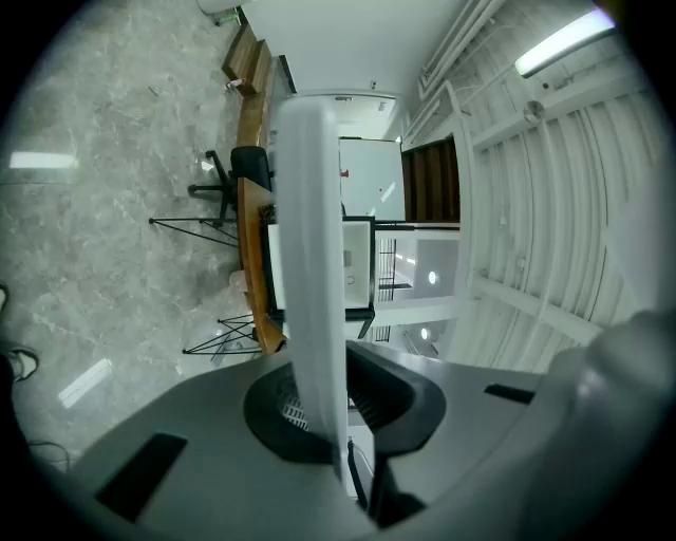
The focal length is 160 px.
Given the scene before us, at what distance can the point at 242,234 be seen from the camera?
1.663 ft

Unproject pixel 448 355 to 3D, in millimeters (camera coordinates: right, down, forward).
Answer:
(1520, 1213, 1801)

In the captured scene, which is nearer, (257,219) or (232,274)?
(257,219)

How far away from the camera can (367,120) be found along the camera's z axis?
8.311 ft

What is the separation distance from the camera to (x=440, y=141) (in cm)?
160.5

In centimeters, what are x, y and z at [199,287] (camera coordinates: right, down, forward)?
(-103.6, 14.4, 95.5)

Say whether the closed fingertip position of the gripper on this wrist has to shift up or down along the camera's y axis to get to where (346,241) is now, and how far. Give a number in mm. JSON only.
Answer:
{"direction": "up", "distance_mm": 163}

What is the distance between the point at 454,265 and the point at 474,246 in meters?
0.621

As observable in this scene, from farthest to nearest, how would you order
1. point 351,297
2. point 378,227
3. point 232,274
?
point 378,227 > point 232,274 > point 351,297

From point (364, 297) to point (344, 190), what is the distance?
163.1 cm

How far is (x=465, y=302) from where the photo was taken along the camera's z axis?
163.1cm

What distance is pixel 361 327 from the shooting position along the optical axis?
27.66 inches

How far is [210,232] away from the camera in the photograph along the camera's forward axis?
1.080 meters

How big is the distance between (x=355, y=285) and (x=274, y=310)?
0.372 metres

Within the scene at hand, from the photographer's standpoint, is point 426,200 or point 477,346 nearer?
point 477,346

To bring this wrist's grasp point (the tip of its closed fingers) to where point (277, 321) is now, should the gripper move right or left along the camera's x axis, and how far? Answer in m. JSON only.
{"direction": "left", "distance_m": 0.277}

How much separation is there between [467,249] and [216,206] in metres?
2.579

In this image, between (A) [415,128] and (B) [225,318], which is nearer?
(B) [225,318]

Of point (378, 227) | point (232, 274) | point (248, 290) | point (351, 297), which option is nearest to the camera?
point (248, 290)

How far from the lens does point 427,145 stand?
180.3cm

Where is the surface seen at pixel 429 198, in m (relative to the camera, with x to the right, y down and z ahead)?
(1.320, -1.032, 2.040)

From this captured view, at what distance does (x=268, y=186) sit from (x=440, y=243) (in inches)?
99.00

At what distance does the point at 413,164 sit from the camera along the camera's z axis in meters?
2.065

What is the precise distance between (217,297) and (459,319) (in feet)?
8.645

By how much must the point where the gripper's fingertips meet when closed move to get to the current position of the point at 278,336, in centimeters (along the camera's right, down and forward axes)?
(-32.0, 29.7, 64.4)

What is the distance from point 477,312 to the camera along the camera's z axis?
1635 mm

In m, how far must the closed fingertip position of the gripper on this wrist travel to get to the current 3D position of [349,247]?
0.551
